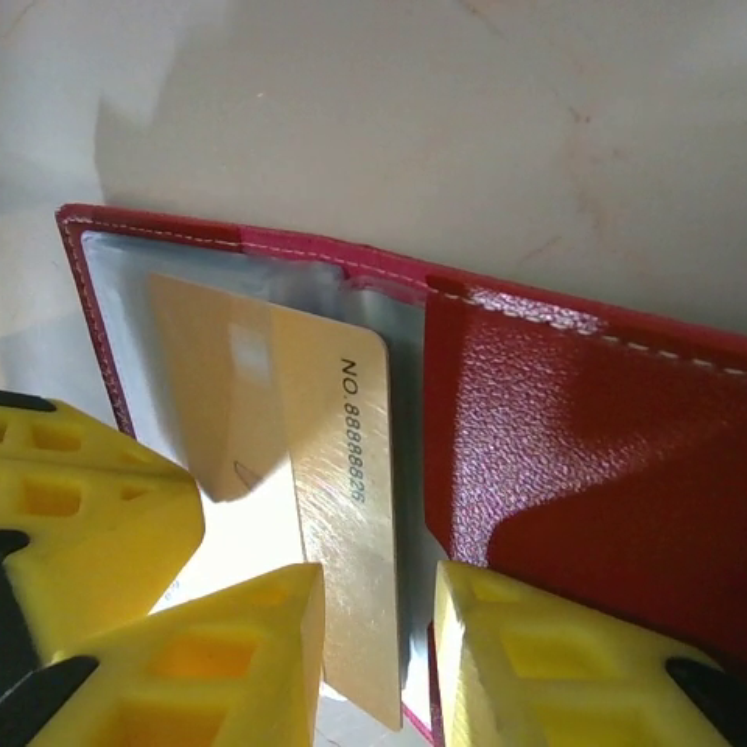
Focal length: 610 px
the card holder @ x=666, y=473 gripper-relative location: Right 30 millimeters / up 33 millimeters / back 15 millimeters.
